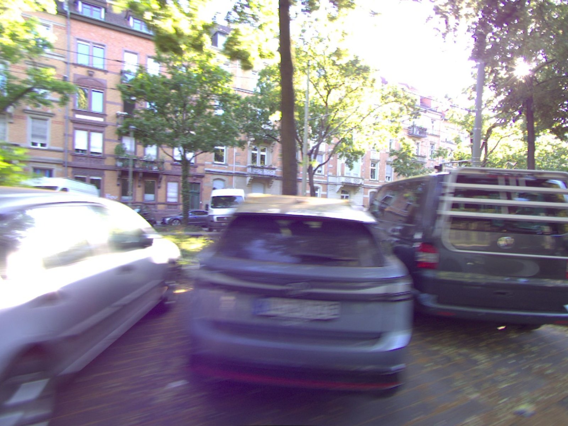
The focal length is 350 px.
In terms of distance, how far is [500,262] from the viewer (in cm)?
390

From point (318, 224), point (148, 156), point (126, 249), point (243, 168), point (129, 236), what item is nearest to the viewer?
point (318, 224)

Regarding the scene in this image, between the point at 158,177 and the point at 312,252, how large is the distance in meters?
31.7

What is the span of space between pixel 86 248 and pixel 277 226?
1.52 metres

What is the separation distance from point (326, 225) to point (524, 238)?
2717 millimetres

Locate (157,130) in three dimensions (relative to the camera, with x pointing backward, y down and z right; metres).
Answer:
(-19.22, -4.38, -6.97)

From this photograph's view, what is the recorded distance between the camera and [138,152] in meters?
31.0

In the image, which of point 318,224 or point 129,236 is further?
point 129,236

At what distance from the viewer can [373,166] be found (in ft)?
155

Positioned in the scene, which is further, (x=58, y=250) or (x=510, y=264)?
(x=510, y=264)

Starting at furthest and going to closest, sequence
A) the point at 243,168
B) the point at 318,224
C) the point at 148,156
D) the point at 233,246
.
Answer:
the point at 243,168 > the point at 148,156 > the point at 318,224 > the point at 233,246

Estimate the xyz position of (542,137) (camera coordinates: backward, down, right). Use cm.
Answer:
(-4312, -889, 3162)

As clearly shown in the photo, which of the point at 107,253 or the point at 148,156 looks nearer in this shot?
the point at 107,253

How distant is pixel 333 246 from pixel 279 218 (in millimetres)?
446

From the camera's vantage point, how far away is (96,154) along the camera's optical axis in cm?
2916

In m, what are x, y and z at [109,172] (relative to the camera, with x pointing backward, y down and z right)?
(-29.76, -3.30, -14.92)

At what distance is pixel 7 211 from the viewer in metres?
2.04

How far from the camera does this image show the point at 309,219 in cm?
267

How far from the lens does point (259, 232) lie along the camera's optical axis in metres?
2.58

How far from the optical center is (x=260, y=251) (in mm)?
2352

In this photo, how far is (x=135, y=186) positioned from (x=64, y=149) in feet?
19.6

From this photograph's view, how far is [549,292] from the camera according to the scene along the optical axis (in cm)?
387

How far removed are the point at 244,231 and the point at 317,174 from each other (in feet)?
130
